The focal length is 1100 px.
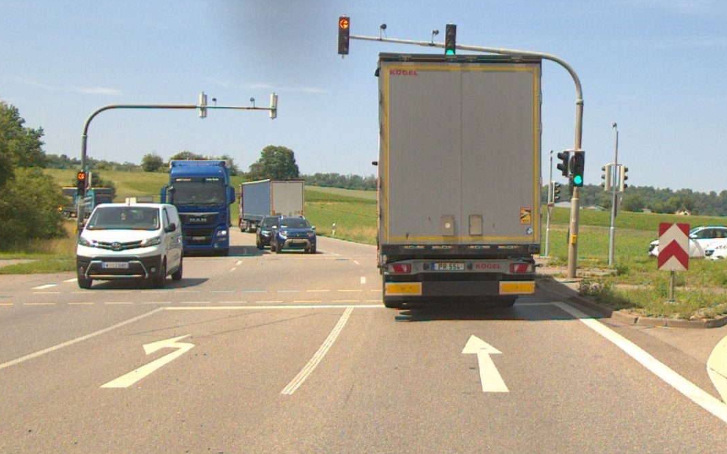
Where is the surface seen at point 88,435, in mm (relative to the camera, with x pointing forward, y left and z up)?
(8102, 1935, -1415)

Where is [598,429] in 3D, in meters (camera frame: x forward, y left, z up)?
(8.26, -1.78, -1.47)

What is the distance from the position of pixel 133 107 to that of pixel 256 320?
88.1 ft

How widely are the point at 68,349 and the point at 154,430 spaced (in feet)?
18.4

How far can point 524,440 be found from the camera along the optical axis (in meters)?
7.79

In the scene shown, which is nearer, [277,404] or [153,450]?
[153,450]

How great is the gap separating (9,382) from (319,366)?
3048mm

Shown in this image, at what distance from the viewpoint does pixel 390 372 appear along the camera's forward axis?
1161 centimetres

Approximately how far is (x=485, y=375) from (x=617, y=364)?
1.84m

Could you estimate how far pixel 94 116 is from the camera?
1687 inches

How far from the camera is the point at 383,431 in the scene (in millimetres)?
8251

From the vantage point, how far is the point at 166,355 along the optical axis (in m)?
12.9

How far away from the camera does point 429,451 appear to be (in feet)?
24.6

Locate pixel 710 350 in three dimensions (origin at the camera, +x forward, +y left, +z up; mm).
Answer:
(13301, -4276, -1457)

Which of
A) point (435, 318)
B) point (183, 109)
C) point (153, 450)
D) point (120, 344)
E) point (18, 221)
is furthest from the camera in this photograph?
point (18, 221)

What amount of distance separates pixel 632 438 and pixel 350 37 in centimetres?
2032

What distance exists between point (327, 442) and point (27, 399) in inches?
129

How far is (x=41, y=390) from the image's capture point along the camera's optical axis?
33.7 ft

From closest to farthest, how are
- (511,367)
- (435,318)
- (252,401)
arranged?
1. (252,401)
2. (511,367)
3. (435,318)

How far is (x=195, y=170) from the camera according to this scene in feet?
158

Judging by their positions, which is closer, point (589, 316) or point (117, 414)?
point (117, 414)

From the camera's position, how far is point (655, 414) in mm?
8949

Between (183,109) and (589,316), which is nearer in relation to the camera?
(589,316)
